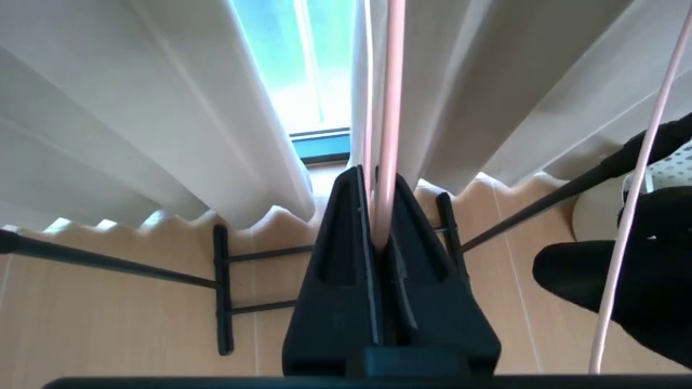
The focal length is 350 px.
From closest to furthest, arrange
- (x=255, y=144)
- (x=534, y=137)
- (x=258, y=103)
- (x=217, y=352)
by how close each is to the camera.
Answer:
(x=258, y=103) → (x=255, y=144) → (x=534, y=137) → (x=217, y=352)

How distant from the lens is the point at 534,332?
41.56 inches

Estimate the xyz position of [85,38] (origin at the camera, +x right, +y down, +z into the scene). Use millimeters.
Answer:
(-291, -178, 400)

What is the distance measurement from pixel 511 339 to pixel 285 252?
0.739 metres

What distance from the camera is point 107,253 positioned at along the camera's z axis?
1184 mm

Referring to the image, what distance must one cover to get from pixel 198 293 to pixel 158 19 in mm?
912

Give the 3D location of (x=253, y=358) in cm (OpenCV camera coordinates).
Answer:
(-26.5, 49.0, 105.7)

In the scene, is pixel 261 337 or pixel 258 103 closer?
pixel 258 103

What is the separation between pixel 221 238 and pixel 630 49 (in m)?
1.123

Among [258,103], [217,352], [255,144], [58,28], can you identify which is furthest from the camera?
[217,352]

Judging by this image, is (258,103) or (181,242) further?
(181,242)

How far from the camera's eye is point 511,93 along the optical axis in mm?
646

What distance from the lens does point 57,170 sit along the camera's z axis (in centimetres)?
73.3

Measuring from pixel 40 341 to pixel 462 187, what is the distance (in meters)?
1.392

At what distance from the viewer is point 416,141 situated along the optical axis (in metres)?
0.741

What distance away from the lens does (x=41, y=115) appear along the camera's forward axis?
53.9 cm

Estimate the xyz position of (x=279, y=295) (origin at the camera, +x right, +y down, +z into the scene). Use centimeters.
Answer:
(-19.6, 31.7, 111.2)

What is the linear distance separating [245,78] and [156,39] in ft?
0.389

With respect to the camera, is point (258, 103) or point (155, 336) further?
point (155, 336)

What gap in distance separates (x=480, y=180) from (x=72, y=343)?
1.409m

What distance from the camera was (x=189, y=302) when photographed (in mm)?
1121

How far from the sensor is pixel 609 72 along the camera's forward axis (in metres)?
0.646

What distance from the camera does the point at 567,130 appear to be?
82.4cm
